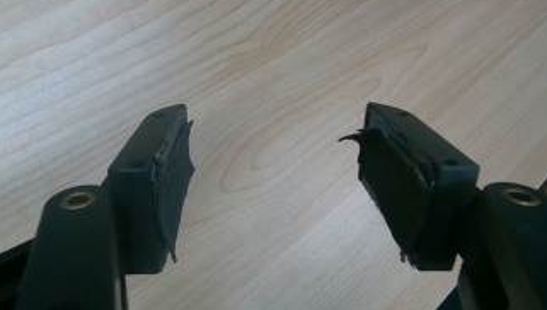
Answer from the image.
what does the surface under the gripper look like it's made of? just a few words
light wood or wood laminate

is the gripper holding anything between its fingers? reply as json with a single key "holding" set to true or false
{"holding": false}

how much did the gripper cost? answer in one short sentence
i can't tell its price from a photo.

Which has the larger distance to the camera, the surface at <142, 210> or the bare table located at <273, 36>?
The bare table located at <273, 36>.

